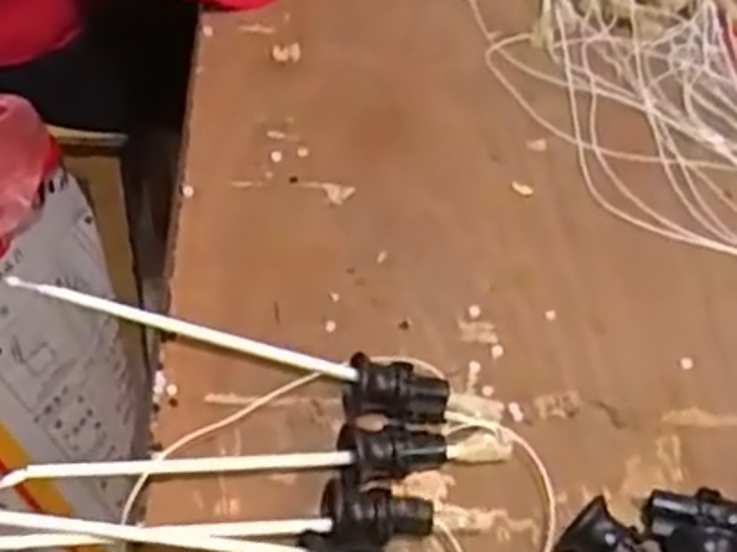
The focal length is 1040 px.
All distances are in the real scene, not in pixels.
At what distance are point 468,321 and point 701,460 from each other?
131 mm

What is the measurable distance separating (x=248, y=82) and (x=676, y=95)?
0.856 ft

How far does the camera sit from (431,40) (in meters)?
0.695

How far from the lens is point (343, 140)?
2.057ft

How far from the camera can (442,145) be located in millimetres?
630

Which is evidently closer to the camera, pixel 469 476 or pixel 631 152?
pixel 469 476

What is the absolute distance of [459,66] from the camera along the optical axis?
0.678 meters

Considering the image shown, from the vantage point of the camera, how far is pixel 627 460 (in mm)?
509

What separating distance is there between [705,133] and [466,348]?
223 mm

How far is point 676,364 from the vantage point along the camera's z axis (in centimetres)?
54.8

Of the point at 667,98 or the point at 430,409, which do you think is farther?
the point at 667,98

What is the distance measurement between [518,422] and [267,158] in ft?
0.702

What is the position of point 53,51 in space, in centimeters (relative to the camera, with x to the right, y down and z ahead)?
(-24.1, -16.9, 80.3)

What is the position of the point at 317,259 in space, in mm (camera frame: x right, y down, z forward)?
(-28, -8, 567)

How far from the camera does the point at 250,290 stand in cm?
54.4

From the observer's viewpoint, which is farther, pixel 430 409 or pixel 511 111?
pixel 511 111

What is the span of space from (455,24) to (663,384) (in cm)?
28.8

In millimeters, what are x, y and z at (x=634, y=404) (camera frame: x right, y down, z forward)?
(131, 65, 531)

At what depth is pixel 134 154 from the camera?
900 millimetres

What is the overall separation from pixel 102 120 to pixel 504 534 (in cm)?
54.2

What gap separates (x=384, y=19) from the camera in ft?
2.314
